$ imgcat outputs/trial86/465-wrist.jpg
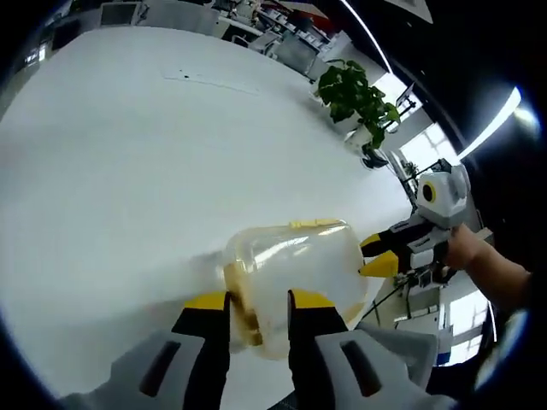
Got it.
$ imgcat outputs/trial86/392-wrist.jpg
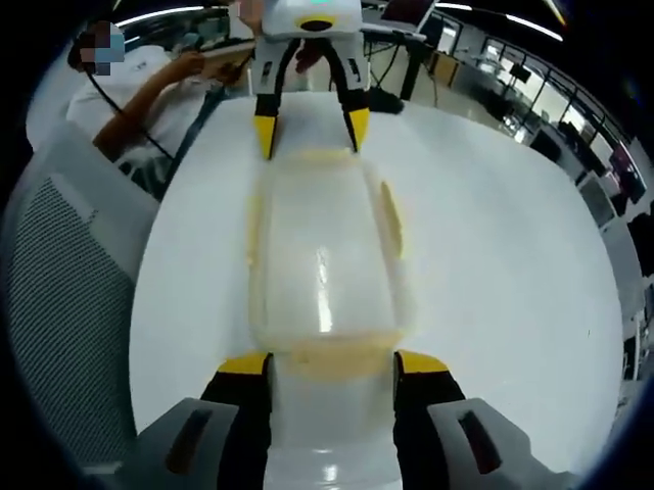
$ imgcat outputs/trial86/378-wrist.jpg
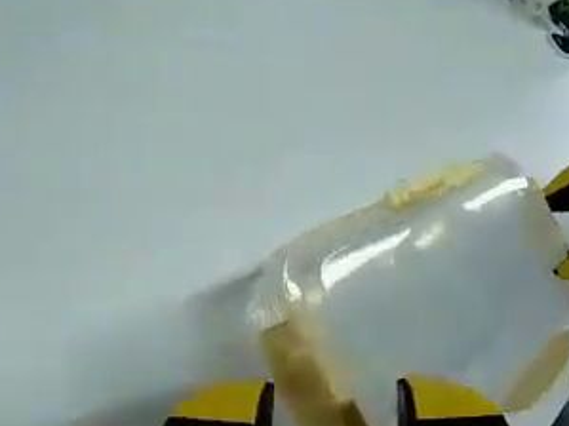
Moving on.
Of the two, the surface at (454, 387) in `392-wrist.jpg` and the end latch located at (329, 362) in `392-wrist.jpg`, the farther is the end latch located at (329, 362) in `392-wrist.jpg`.
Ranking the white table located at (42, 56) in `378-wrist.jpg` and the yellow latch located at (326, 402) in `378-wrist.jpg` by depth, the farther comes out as the white table.
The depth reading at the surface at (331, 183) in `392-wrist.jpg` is 20cm.
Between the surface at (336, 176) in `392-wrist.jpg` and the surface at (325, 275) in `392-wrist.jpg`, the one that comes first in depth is the surface at (325, 275) in `392-wrist.jpg`.
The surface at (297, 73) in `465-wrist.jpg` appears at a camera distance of 96cm.
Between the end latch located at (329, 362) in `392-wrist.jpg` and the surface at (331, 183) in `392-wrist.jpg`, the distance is 15cm.
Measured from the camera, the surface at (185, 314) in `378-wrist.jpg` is 18cm away.
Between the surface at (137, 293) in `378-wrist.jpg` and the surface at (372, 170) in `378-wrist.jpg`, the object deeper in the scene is the surface at (372, 170) in `378-wrist.jpg`.
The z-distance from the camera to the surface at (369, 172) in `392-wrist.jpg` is 21cm.
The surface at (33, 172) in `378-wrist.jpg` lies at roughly 17cm from the camera.
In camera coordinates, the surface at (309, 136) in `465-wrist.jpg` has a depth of 47cm.
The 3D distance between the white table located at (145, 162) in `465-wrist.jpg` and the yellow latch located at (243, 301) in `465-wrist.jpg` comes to 18cm.
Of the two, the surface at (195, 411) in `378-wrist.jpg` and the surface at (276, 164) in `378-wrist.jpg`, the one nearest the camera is the surface at (195, 411) in `378-wrist.jpg`.
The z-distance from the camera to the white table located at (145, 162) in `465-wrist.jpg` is 17cm.
